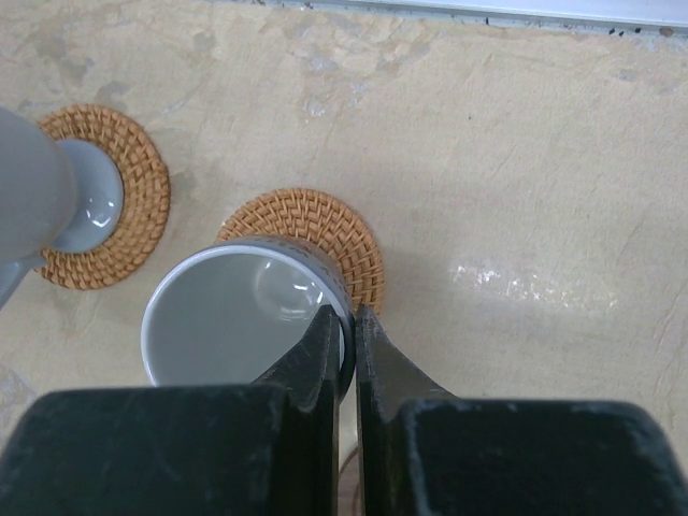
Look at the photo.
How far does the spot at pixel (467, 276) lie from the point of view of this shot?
about 22 centimeters

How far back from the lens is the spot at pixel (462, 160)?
about 22 centimeters

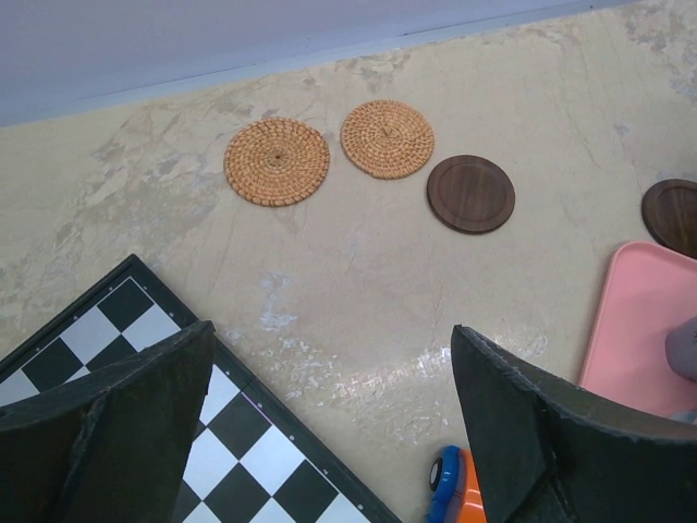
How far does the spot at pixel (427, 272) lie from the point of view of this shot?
about 40 centimeters

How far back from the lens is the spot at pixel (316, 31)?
about 50 centimeters

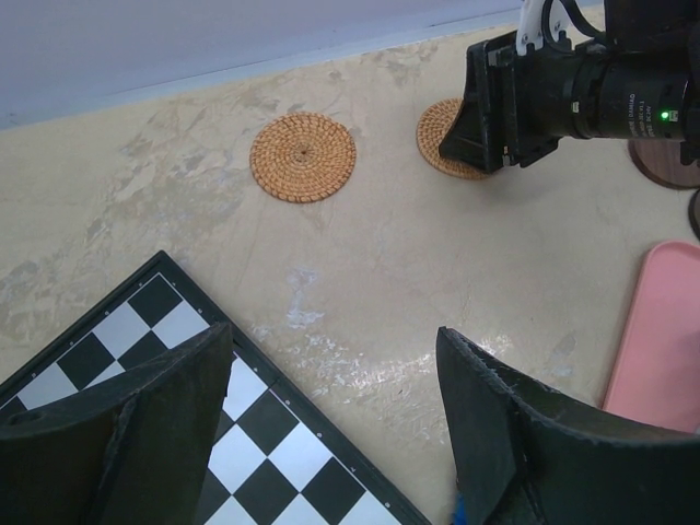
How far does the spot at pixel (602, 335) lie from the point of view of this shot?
about 38 centimeters

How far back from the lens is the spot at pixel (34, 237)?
about 41 centimeters

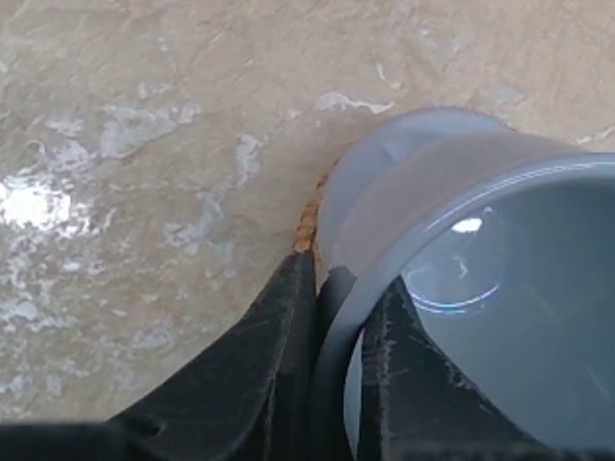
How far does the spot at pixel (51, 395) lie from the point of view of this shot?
about 24 centimeters

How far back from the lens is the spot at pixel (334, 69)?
about 25 centimeters

